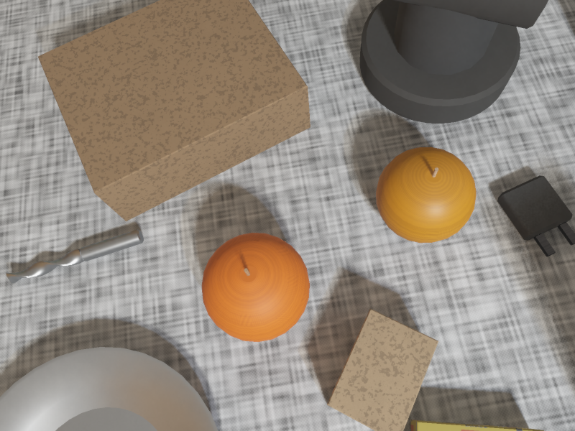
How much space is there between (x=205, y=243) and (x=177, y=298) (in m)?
0.051

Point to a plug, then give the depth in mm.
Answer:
[537, 212], 378 mm

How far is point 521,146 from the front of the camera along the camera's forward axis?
1.365ft

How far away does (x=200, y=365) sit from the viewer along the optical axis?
371mm

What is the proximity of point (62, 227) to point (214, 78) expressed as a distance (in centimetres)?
18.9

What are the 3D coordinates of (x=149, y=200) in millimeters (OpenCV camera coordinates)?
(-118, -13, 408)

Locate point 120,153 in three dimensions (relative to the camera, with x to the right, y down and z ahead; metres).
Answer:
(-0.130, -0.048, 0.373)

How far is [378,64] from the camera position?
0.417 m

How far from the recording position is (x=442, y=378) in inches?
13.90

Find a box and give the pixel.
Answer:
(383, 373)

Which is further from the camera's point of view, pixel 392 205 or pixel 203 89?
pixel 203 89

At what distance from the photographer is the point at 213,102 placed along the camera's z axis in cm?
38.3

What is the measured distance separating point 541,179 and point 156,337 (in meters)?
0.336

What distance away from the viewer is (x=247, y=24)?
16.11 inches

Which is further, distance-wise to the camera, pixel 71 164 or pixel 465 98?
pixel 71 164

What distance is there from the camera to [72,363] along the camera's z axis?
358 millimetres

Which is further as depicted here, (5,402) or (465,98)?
(465,98)

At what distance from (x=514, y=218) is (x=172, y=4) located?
0.344 m

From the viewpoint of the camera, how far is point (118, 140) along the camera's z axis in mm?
377
